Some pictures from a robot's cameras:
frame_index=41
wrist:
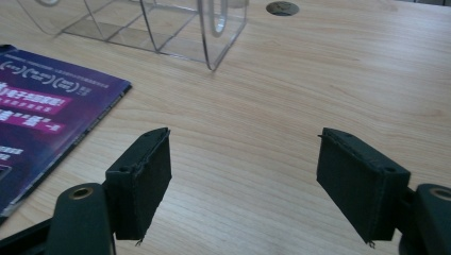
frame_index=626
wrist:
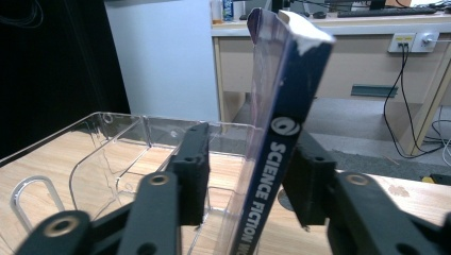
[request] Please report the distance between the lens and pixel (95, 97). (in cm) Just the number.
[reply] 139.9
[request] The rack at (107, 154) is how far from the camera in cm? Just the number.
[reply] 27.2
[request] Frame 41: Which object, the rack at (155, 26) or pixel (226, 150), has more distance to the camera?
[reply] rack at (155, 26)
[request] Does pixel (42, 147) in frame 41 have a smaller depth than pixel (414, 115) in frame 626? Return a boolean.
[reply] True
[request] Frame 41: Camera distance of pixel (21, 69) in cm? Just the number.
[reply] 25.2
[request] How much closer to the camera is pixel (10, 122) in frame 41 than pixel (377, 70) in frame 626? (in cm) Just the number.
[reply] 101.5
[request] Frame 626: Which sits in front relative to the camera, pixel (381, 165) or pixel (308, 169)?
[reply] pixel (308, 169)
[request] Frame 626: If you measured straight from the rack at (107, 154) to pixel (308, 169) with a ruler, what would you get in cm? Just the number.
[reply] 25.6
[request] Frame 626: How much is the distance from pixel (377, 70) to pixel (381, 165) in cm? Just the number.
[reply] 53.9
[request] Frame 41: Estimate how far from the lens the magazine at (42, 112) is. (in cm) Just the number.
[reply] 21.4
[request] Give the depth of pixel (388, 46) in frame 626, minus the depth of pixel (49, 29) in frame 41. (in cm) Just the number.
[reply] 81.8
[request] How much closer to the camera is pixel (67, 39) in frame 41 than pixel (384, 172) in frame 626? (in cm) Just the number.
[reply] 96.5
